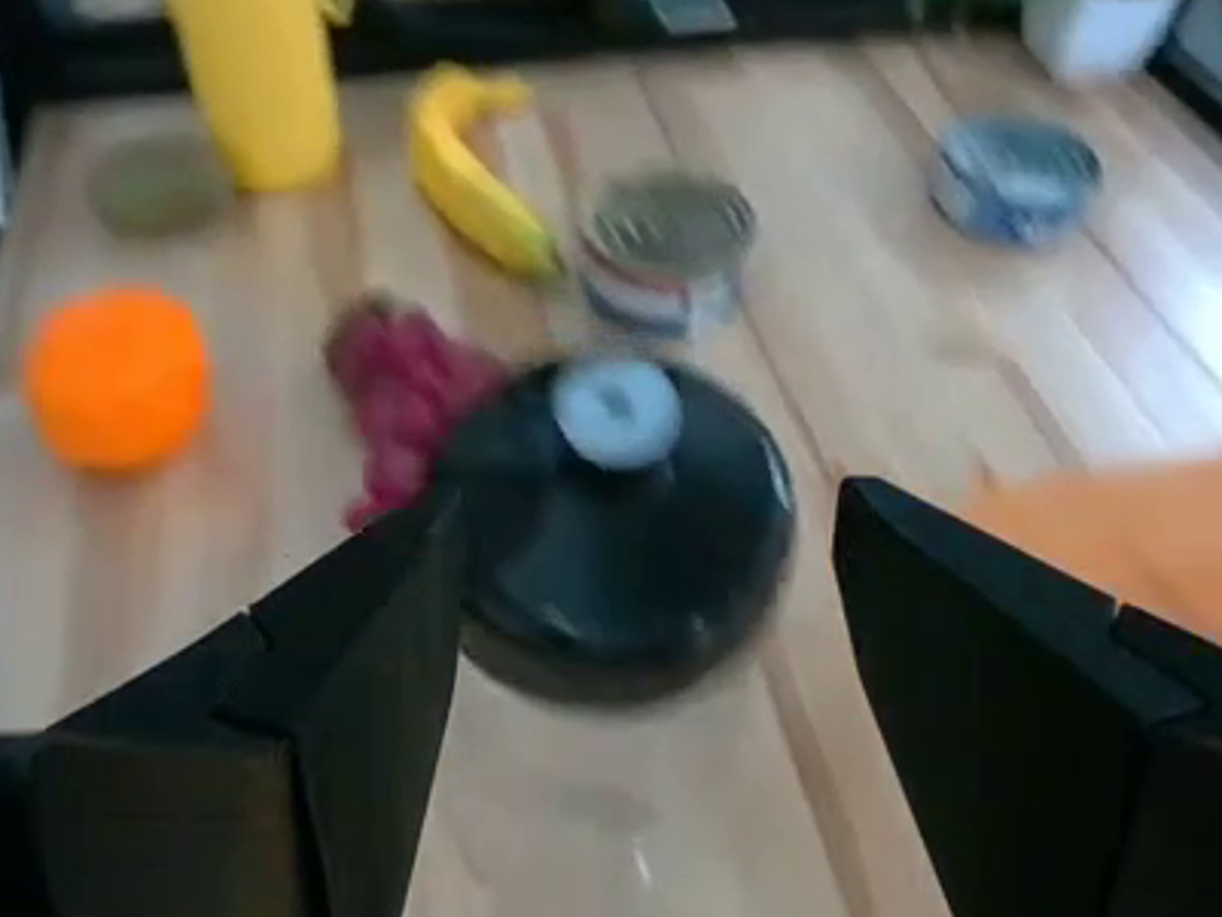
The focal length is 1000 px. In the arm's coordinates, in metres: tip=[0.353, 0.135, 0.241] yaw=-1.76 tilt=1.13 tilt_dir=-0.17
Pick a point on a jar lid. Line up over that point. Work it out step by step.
Jar lid: pixel (620, 528)
Spot straight below the gripper: below the picture
Gap right in the picture: about -0.005 m
Gap up in the picture: about 0.028 m
Picture right, in the arm's axes = (cos(yaw), sin(yaw)) = (cos(-1.76), sin(-1.76)) = (-0.188, -0.982)
Picture up, in the arm's axes = (-sin(yaw), cos(yaw)) = (0.982, -0.188)
Move = gap right * picture right + gap up * picture up = -0.005 * (-0.188, -0.982) + 0.028 * (0.982, -0.188) = (0.028, 0.000) m
New position = tip + move = (0.353, 0.135) + (0.028, 0.000) = (0.381, 0.135) m
Length of the move = sqrt(0.028^2 + 0.000^2) = 0.028 m
Lined up already (within 0.02 m)? 0.028 >= 0.02, so no
